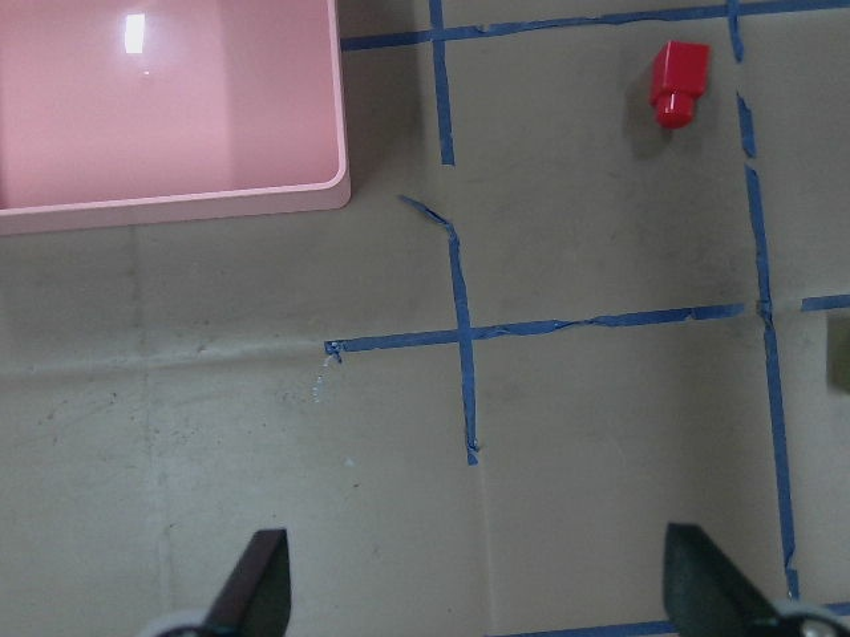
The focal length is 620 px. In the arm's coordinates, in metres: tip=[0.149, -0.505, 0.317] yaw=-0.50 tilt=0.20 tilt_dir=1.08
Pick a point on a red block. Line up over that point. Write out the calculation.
Red block: pixel (680, 67)
Spot straight below the gripper: (447, 431)
Offset right in the picture ≈ 0.180 m
Offset up in the picture ≈ 0.266 m
Picture right, in the arm's axes = (cos(yaw), sin(yaw)) = (cos(-0.50), sin(-0.50)) = (0.878, -0.479)
Picture up, in the arm's axes = (-sin(yaw), cos(yaw)) = (0.479, 0.878)
Move = offset right * picture right + offset up * picture up = 0.180 * (0.878, -0.479) + 0.266 * (0.479, 0.878) = (0.285, 0.147) m
Goal = tip + move = (0.149, -0.505) + (0.285, 0.147) = (0.434, -0.358) m
Distance to move = sqrt(0.285^2 + 0.147^2) = 0.321 m
Lined up before the move (within 0.02 m)? 0.321 >= 0.02, so no
